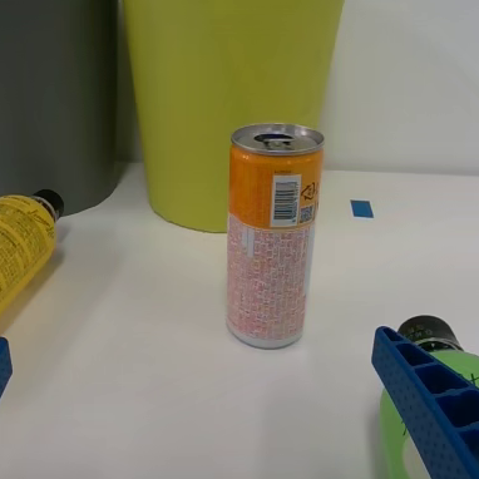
Q: Give me the depth of the orange can.
1: 0.555 m
2: 0.133 m
3: 0.272 m
A: 3: 0.272 m
Q: In the real world, how long is the orange can?
1: 0.034 m
2: 0.087 m
3: 0.055 m
4: 0.139 m
A: 4: 0.139 m
Q: Would you mind estimating how wide the orange can is?
1: 0.105 m
2: 0.049 m
3: 0.226 m
4: 0.023 m
A: 2: 0.049 m
